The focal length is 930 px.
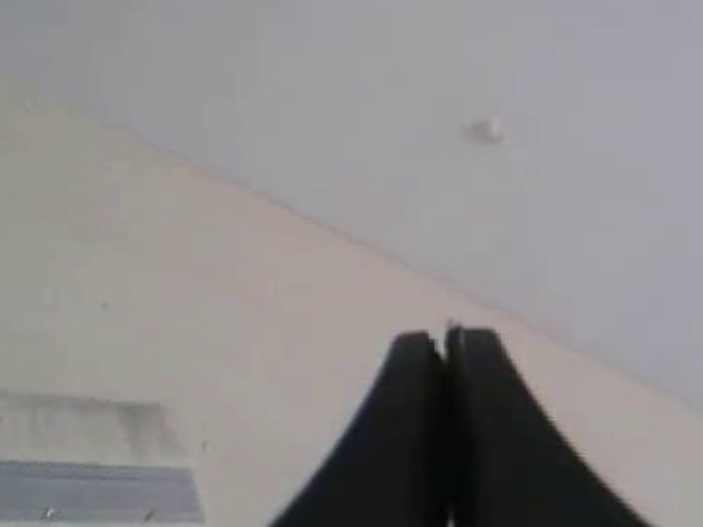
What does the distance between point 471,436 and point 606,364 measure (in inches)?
28.01

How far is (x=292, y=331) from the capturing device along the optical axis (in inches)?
22.94

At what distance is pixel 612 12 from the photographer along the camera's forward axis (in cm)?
63.1

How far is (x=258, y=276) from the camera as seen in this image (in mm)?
617

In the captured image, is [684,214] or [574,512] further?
[684,214]

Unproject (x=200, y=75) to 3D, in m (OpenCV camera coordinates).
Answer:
(-0.107, -0.134, 0.669)

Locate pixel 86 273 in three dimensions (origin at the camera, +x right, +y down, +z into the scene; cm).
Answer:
(-14.3, 0.4, 53.2)

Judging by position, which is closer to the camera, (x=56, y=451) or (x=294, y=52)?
(x=56, y=451)

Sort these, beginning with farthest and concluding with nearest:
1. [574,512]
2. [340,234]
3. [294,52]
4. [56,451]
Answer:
[340,234] → [294,52] → [56,451] → [574,512]

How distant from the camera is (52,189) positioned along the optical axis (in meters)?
0.58

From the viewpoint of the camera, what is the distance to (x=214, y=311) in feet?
1.84

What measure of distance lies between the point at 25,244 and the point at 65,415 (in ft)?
0.42

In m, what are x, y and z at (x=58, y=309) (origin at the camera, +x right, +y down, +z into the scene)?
(-0.146, 0.021, 0.495)

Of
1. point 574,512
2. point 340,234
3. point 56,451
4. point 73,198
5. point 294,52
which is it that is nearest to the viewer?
point 574,512

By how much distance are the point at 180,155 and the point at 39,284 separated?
8.55 inches

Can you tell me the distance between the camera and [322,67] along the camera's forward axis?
26.10 inches

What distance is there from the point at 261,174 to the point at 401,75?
5.11 inches

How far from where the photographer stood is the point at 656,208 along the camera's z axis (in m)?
0.70

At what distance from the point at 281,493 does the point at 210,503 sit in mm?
39

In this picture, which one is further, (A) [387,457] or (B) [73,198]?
(B) [73,198]

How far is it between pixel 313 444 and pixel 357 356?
99 millimetres

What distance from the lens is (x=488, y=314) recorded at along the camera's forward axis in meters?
0.74

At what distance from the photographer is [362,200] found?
71.5cm
